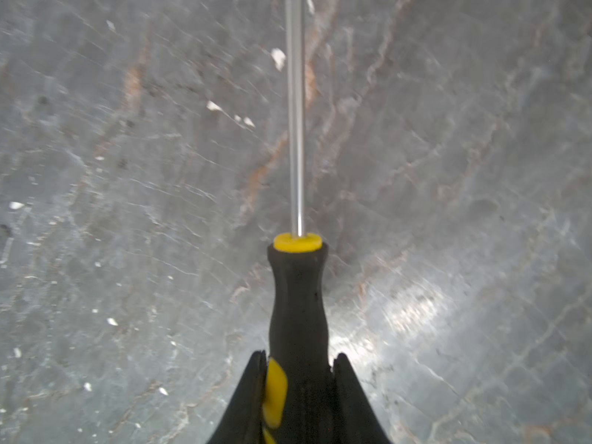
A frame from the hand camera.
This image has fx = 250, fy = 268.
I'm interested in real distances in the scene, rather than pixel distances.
The distance from the spot at pixel x=295, y=362 to the spot at pixel x=339, y=380 is 16 millimeters.
Seen from the camera, the spot at pixel x=339, y=380 lies at a depth of 75 millimeters.
Depth comparison of the spot at pixel x=295, y=362 and the spot at pixel x=201, y=412: the farther is the spot at pixel x=201, y=412.
From the lens, the spot at pixel x=468, y=245 is about 134 millimeters away.
The distance from the spot at pixel x=449, y=410 to the spot at pixel x=239, y=351 is 130 millimeters.
